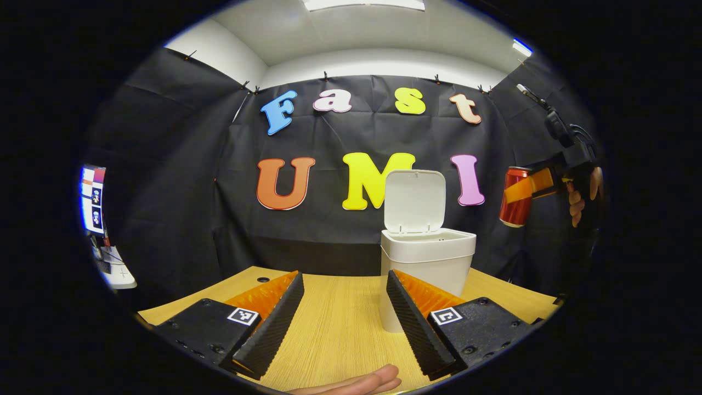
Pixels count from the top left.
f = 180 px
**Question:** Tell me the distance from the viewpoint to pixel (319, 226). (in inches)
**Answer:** roughly 27.7 in

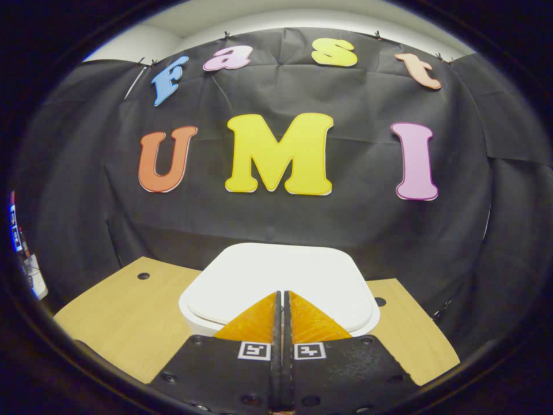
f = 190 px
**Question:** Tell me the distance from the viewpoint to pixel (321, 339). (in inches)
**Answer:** roughly 2.9 in

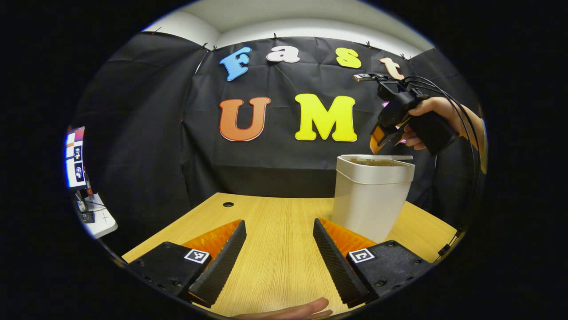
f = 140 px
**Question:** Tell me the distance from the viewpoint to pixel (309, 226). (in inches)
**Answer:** roughly 17.3 in

